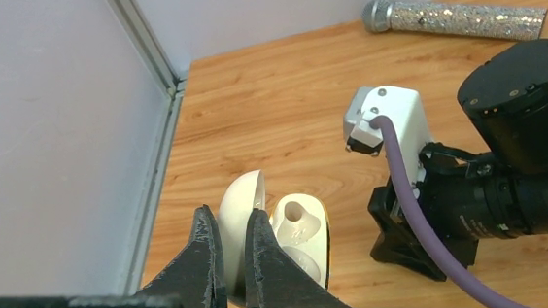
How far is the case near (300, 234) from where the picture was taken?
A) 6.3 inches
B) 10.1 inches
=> A)
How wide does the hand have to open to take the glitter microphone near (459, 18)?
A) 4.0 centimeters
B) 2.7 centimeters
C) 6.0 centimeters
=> A)
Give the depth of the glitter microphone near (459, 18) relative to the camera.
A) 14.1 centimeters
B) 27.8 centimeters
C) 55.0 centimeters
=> C)
